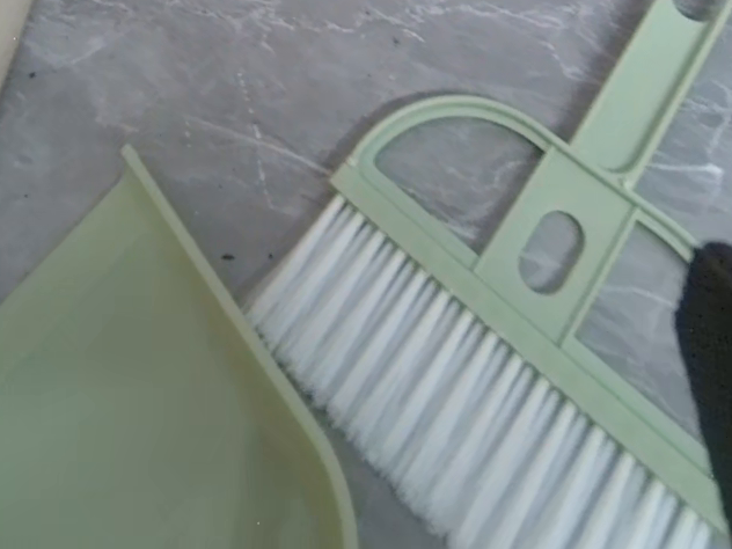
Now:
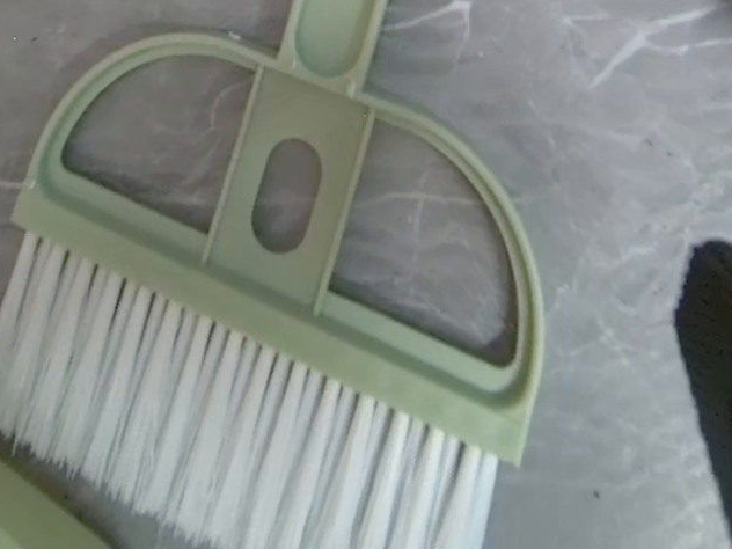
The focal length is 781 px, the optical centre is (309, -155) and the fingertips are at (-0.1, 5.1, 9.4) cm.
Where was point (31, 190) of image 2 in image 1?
[349, 167]
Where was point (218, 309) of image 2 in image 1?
[482, 308]
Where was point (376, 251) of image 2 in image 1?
[615, 329]
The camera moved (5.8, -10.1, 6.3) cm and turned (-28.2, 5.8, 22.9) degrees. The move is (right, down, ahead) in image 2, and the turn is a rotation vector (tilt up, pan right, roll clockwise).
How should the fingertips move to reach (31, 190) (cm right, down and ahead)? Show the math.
Same point in image 1: (349, 167)
Lens distortion: small
Without the rotation = (349, 167) rotated by (28.2, -5.8, -22.9) degrees = (310, -248)
Disparity in y = -248 - 190 = -438 px
Pixels from centre = -248 - (-155) = -93 px
Depth = (focal length · move down - pixels from centre · move ahead) / disparity = (781 · (-10.1) - (-93) · 6.3) / (-438) = (-7888.1 - (-585.9)) / (-438) = -7302.2 / (-438) = 16.7 cm
Right of the camera ≈ -5.9 cm
Down from the camera ≈ 6.9 cm
From the fingertips = (right, down, depth) - fingertips = (-5.9, 6.9, 16.7) - (-0.1, 5.1, 9.4) = (-5.8, 1.8, 7.3) cm
Would closing now pinch that exact spot? no
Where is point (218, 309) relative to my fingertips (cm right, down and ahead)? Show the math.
Same point in image 1: (482, 308)
Lens distortion: small
Without the rotation = (482, 308) rotated by (28.2, -5.8, -22.9) degrees = (457, -188)
Disparity in y = -188 - 309 = -497 px
Pixels from centre = -188 - (-155) = -33 px
Depth = (focal length · move down - pixels from centre · move ahead) / disparity = (781 · (-10.1) - (-33) · 6.3) / (-497) = (-7888.1 - (-207.9)) / (-497) = -7680.2 / (-497) = 15.5 cm
Right of the camera ≈ -1.8 cm
Down from the camera ≈ 8.6 cm
From the fingertips = (right, down, depth) - fingertips = (-1.8, 8.6, 15.5) - (-0.1, 5.1, 9.4) = (-1.7, 3.5, 6.1) cm
Would closing now pinch that exact spot? no
